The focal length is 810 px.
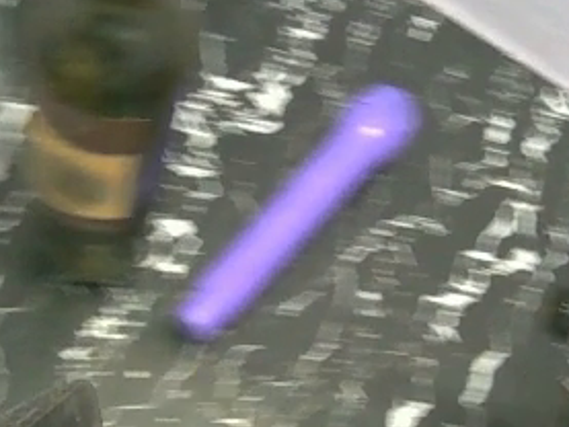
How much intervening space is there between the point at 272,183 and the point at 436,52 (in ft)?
0.672

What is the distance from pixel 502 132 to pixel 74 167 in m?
0.382

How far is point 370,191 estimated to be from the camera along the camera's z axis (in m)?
0.583

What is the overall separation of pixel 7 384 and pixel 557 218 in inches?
16.25

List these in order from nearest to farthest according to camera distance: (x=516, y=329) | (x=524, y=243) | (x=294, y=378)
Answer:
(x=294, y=378) → (x=516, y=329) → (x=524, y=243)

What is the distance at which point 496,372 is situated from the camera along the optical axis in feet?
1.747

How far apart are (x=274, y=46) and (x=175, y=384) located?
0.282 m

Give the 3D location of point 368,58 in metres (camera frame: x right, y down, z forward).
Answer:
(0.067, -0.121, 0.649)

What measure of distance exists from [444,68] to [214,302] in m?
0.307

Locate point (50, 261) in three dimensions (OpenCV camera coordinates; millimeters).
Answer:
(-140, 30, 491)

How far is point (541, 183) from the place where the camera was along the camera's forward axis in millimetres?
630

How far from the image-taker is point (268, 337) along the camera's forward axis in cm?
50.5

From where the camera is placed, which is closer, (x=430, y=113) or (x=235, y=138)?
(x=235, y=138)

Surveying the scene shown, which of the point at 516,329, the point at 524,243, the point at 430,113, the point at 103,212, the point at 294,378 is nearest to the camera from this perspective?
the point at 103,212

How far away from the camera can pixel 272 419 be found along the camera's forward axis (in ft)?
1.568

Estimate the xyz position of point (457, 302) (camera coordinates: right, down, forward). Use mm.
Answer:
(121, 62, 554)

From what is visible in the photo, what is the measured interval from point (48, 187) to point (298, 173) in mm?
209

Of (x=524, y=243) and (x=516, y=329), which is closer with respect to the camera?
(x=516, y=329)

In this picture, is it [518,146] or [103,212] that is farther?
[518,146]

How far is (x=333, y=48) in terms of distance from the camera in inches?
25.41

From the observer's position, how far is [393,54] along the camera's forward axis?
658 mm

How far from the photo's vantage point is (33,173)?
0.418 metres

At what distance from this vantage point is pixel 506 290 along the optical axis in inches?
22.44
